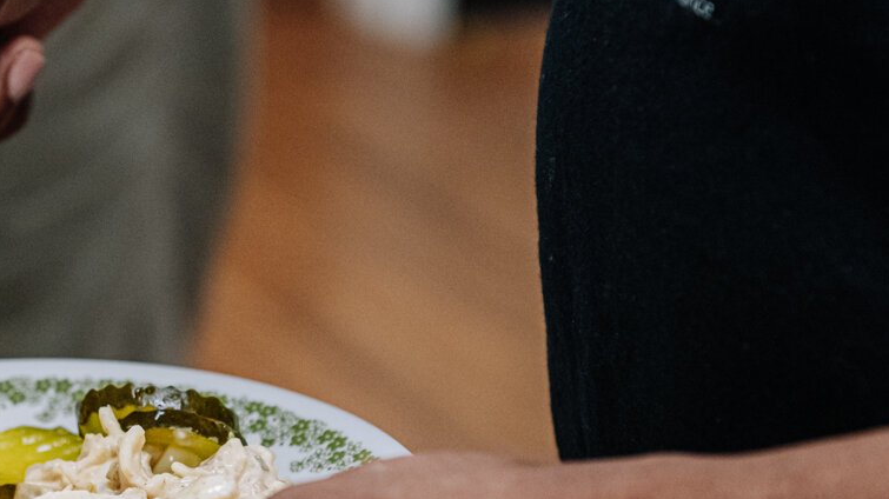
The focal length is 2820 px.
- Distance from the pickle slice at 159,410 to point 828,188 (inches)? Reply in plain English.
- ~9.0 in
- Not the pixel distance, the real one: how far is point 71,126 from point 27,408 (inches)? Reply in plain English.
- It comes to 33.2 in.
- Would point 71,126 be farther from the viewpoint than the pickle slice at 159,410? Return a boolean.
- True
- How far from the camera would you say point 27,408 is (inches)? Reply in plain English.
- Close to 36.9 in.
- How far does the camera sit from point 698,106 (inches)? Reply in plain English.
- Around 30.6 in.
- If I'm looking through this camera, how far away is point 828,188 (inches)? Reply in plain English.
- I'd say 29.4 in.
